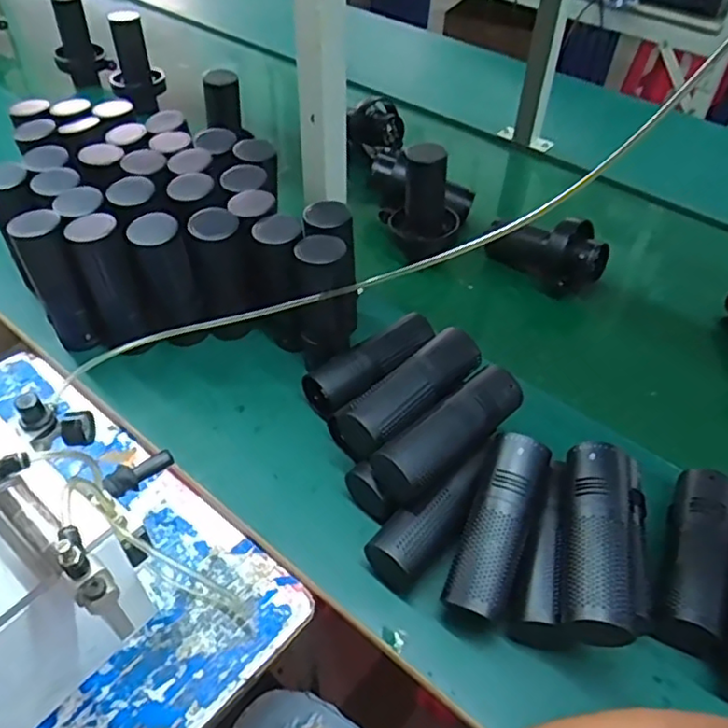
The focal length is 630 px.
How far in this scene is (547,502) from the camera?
1.929 ft

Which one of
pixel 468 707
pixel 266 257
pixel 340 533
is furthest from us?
pixel 266 257

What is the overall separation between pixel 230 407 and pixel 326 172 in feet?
0.954

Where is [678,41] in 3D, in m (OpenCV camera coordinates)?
(0.828, -0.850, 1.653)

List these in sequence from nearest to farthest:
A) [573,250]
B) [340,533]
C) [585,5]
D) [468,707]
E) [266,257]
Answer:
1. [468,707]
2. [340,533]
3. [266,257]
4. [573,250]
5. [585,5]

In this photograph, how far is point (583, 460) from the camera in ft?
1.839

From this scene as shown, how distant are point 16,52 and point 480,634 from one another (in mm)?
2138

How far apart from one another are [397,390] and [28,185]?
49.9 centimetres

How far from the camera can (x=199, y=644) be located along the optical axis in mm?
552

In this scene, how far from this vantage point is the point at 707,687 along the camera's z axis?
0.522 metres

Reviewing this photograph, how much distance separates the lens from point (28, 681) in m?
0.465

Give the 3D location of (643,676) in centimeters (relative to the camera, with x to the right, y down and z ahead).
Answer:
(23.6, 26.3, 52.8)

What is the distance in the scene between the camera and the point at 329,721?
0.614 m

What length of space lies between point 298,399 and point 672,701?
45.5 cm

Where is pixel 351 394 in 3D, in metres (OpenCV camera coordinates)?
(-0.014, 0.033, 0.680)

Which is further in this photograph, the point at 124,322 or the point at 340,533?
the point at 124,322

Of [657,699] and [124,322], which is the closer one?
[657,699]

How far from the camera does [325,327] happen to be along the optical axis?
0.675 meters

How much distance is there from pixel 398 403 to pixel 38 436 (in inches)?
12.96

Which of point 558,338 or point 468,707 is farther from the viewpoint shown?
point 558,338

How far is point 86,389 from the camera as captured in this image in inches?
28.45

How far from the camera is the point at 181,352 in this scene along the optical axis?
2.525 feet

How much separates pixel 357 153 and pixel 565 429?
58.3 cm
